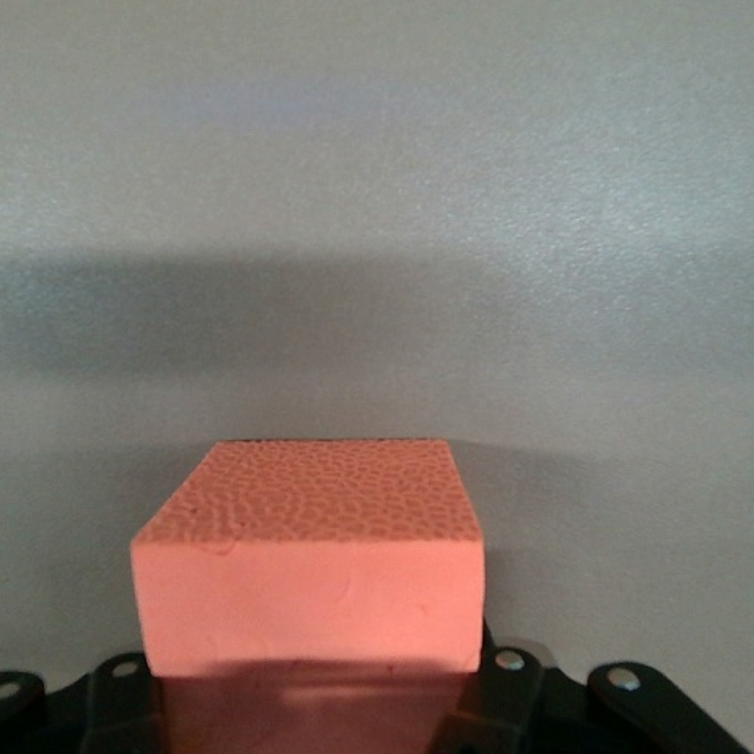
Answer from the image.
<question>How wide is the orange block at (x=307, y=560) from the gripper's point of view?</question>
<answer>5.9 cm</answer>
<question>Checking: how far is the orange block at (x=307, y=560) from my camera right now?</question>
<answer>10.1 cm</answer>
